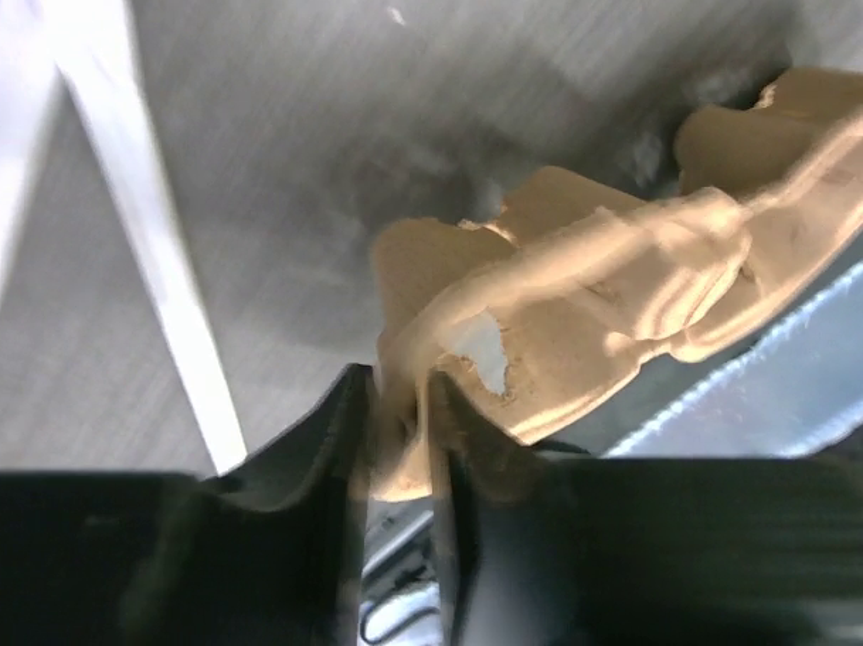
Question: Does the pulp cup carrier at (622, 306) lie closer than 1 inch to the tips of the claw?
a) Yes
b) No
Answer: b)

